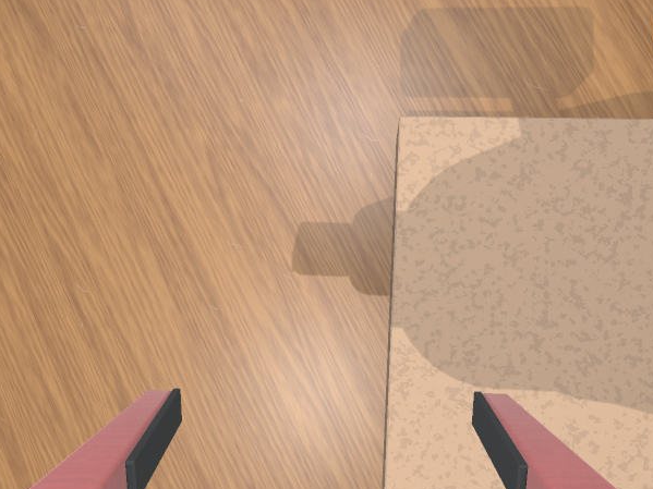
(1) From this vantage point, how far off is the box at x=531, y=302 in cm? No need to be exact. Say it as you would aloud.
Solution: twenty-two centimetres
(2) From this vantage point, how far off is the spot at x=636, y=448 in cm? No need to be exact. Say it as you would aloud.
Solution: twenty-one centimetres
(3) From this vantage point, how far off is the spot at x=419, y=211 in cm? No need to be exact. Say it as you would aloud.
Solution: twenty-two centimetres
